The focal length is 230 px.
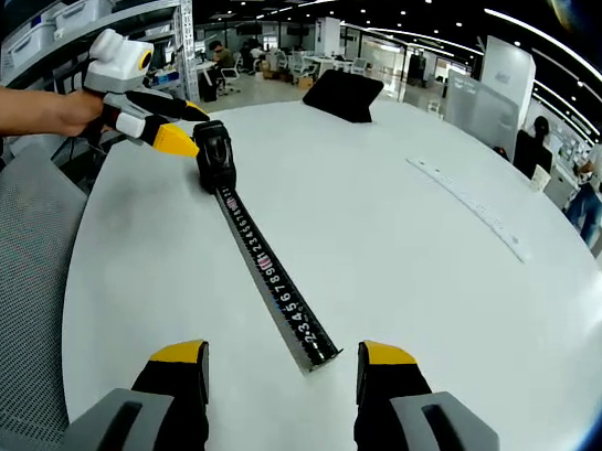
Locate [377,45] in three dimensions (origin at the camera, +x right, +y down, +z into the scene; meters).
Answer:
(1.913, -4.277, 4.148)

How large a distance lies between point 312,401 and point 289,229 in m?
0.170

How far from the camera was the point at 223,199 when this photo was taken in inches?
10.89

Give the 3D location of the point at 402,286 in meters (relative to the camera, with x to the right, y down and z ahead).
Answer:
(0.099, 0.058, 0.207)

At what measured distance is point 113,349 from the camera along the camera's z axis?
0.132m

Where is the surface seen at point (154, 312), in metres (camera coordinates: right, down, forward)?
(-0.128, 0.077, 0.166)

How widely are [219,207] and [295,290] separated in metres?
0.149

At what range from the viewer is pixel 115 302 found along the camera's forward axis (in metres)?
0.164

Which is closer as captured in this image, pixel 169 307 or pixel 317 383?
pixel 317 383

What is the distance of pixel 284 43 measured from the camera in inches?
180.79

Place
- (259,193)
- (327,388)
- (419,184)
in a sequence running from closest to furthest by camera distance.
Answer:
(327,388)
(259,193)
(419,184)

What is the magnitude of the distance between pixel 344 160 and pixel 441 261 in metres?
0.223

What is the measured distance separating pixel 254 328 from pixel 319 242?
0.111 meters

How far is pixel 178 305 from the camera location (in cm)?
17.5

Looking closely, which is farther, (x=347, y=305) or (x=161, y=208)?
(x=161, y=208)

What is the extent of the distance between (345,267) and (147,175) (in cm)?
34.4

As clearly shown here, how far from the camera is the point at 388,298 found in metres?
0.198

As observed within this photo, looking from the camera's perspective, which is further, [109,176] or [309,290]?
[109,176]

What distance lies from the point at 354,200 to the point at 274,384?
231 millimetres

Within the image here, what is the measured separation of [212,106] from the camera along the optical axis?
3.132m

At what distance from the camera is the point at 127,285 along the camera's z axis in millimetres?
180

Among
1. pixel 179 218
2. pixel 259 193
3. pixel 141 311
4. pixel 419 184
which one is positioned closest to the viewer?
pixel 141 311

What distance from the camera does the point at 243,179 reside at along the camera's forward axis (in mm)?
316
